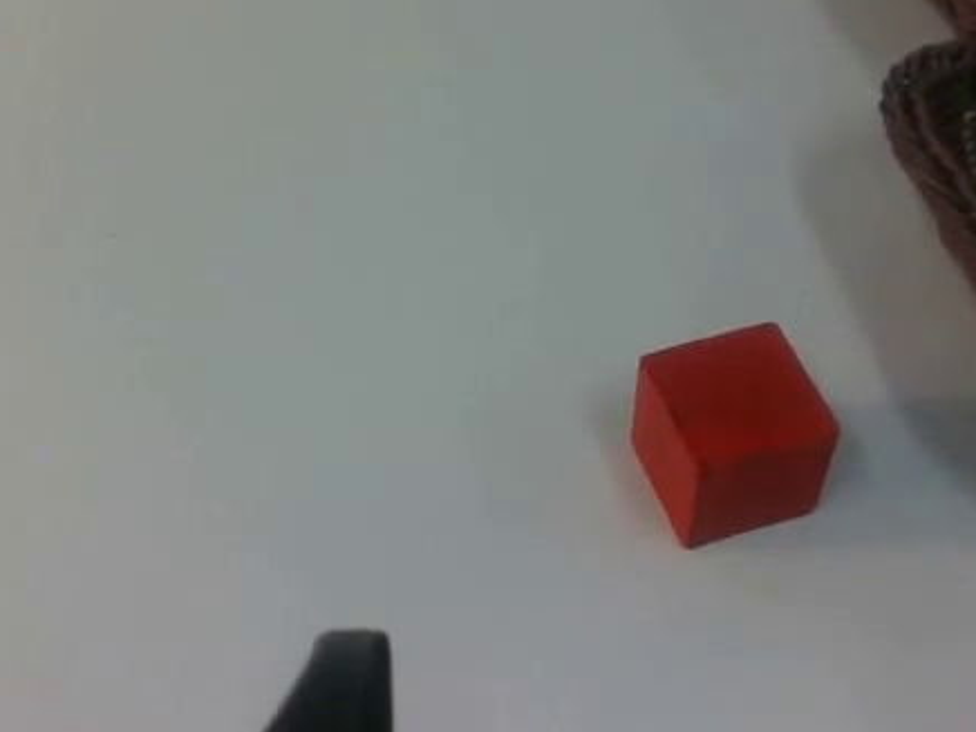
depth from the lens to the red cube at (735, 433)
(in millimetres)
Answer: About 434 mm.
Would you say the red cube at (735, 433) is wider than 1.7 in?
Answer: Yes
